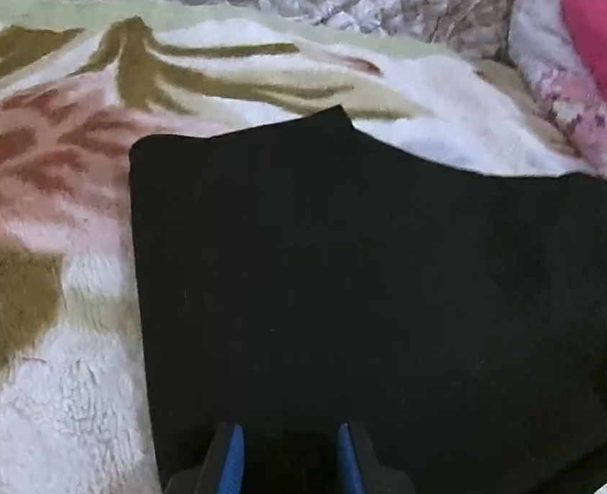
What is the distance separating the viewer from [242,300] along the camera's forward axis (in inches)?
6.41

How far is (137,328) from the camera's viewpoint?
0.14 m

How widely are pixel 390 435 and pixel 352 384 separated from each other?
0.02 m

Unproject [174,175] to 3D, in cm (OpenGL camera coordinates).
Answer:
(-5.7, 3.3, -18.9)

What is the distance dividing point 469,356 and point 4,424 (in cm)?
18.0

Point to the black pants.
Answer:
(389, 284)

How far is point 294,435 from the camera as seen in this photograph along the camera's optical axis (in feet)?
0.46

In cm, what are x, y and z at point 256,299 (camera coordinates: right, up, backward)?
(-1.8, -2.0, -16.5)

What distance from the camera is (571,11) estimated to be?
17.48 inches

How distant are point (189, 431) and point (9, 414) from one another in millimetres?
60

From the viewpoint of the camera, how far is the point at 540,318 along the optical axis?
0.20 metres

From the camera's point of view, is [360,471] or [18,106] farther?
[18,106]

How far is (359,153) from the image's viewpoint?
0.787 feet

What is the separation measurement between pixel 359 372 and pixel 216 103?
201 mm

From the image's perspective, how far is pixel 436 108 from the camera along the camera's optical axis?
371 millimetres

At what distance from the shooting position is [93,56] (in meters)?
0.28

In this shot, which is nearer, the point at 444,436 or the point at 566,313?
the point at 444,436

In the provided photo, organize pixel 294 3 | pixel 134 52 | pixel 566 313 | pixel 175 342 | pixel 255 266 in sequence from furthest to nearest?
pixel 294 3
pixel 134 52
pixel 566 313
pixel 255 266
pixel 175 342
